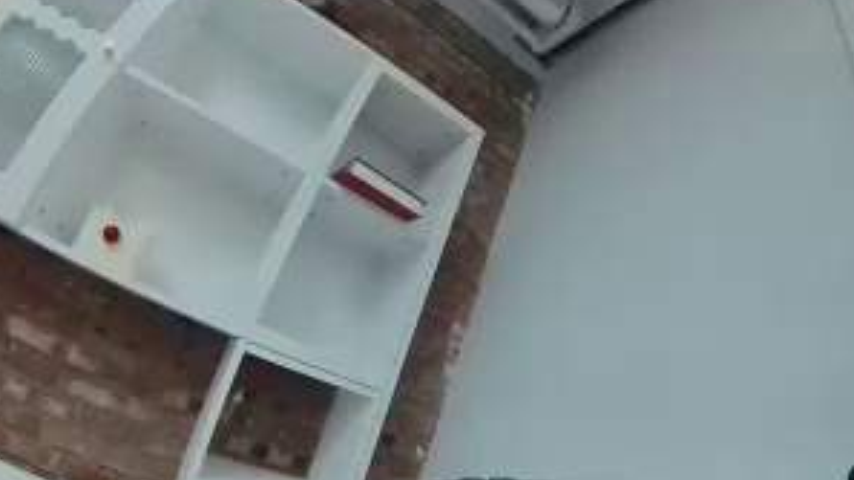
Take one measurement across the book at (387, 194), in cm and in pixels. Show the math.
True size ≈ 17.4 cm
Opposite edges: (341, 167), (420, 214)
Size in pixels = √((420 − 341)² + (214 − 167)²) = 92 px
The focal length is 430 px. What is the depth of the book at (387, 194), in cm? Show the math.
Depth = focal length × true size / size in pixels = 430 × 17.4 / 92 = 81.3 cm
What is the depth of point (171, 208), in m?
0.810
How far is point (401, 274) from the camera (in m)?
0.960
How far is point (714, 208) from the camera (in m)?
0.841
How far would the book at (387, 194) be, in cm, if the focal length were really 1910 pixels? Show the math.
Depth = focal length × true size / size in pixels = 1910 × 17.4 / 92 = 361.2 cm
